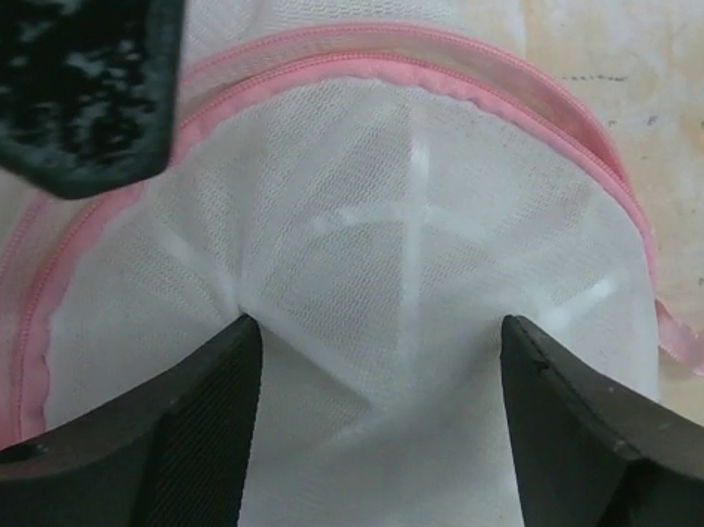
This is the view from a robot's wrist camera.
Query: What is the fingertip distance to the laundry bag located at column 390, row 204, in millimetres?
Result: 30
